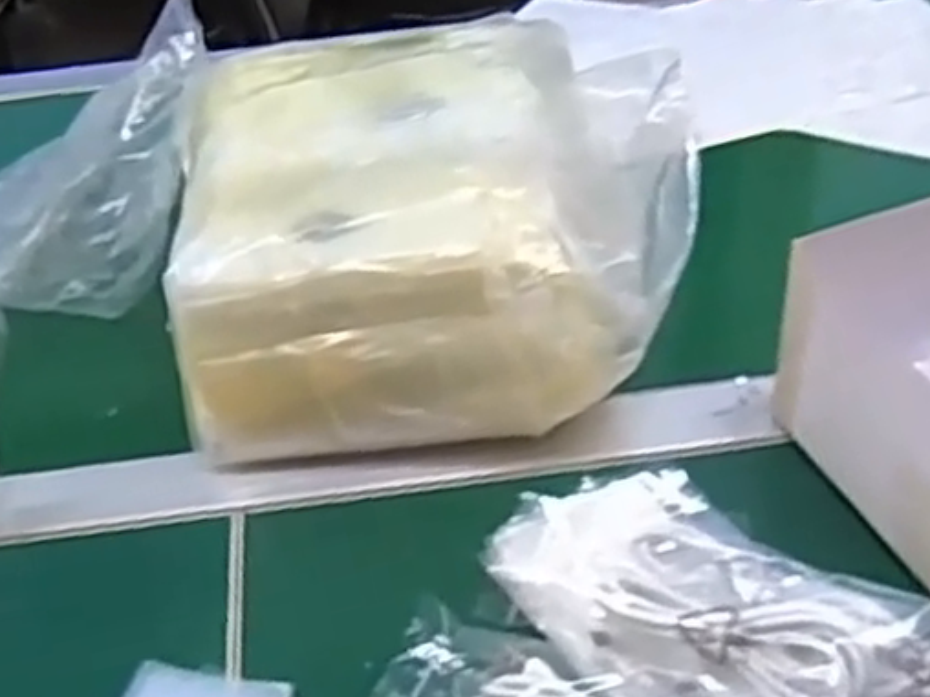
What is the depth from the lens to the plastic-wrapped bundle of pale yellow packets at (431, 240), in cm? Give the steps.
Edges: (172, 240), (694, 240)
Actual size parallel to the image plane: about 25.8 cm
Apparent size = 694 - 172 = 522 px
Focal length: about 1240 px
Depth = focal length * actual size / apparent size = 1240 * 25.8 / 522 = 61.3 cm
